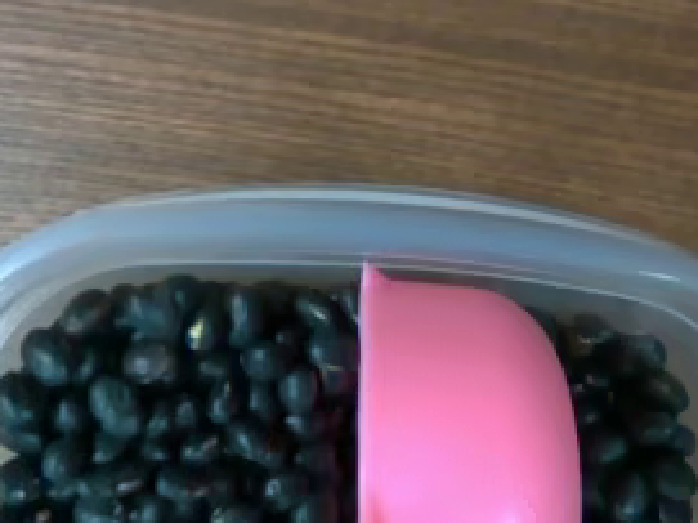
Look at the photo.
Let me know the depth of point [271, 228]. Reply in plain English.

Depth: 14.0 centimeters.

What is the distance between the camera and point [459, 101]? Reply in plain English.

21.4 centimeters or so.

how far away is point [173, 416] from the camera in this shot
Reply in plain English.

15.2 centimeters from the camera.

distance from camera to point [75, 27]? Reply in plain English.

21.4 centimeters or so.

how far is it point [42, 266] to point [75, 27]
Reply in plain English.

About 9.5 centimeters.

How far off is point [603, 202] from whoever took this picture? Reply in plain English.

Point [603, 202] sits about 21.3 centimeters away.

